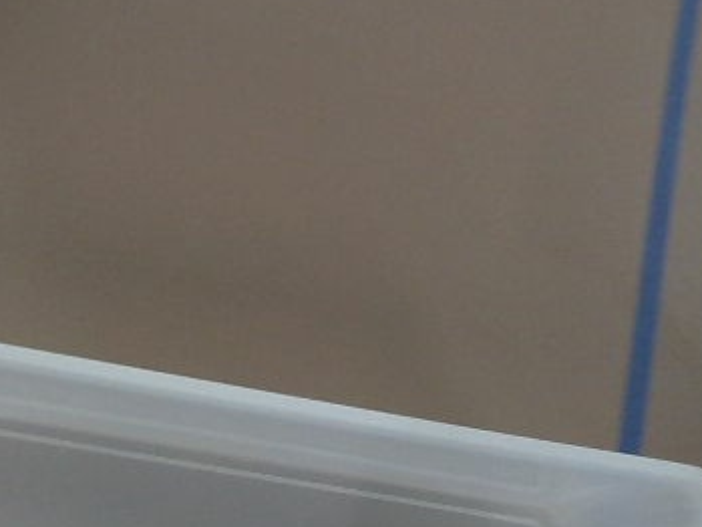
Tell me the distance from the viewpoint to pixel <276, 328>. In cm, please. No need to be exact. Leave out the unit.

37

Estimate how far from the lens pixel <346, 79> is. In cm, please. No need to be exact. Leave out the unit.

41

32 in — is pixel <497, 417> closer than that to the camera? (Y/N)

Y

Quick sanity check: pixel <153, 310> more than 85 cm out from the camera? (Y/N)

N

